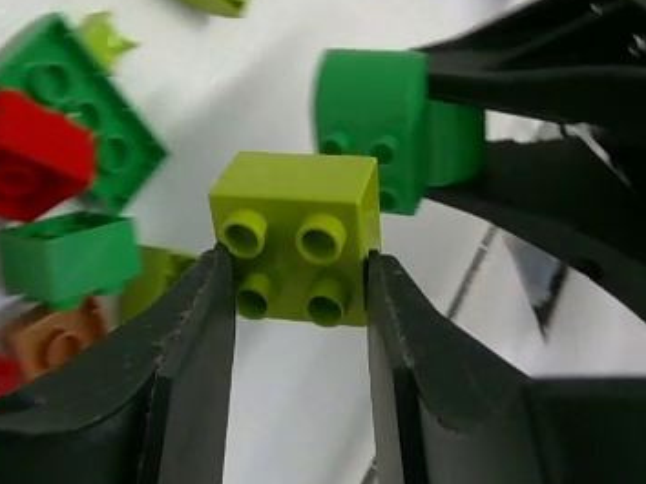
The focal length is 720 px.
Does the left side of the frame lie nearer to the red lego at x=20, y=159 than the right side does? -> Yes
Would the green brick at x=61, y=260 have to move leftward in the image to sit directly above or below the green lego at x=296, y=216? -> No
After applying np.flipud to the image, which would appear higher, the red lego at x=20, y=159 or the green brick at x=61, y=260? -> The green brick
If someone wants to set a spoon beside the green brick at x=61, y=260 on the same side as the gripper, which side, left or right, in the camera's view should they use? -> Right
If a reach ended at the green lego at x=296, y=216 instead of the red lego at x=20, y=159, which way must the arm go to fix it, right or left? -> Left
